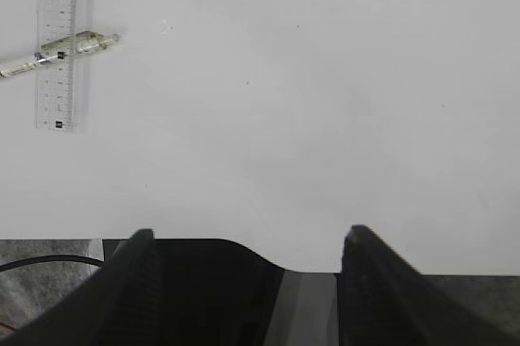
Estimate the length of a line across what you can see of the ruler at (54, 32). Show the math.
Real size ~ 2.7 cm
Opposite edges: (39, 32), (75, 33)
Size in pixels = sqrt((75 - 39)**2 + (33 - 32)**2) = 36 px
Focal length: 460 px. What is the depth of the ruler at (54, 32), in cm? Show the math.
Depth = focal length * real size / size in pixels = 460 * 2.7 / 36 = 34.5 cm
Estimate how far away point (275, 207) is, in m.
0.330
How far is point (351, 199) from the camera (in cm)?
31.8
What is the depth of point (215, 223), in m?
0.340
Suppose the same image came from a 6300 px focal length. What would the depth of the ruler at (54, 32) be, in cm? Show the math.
Depth = focal length * real size / size in pixels = 6300 * 2.7 / 36 = 472.5 cm
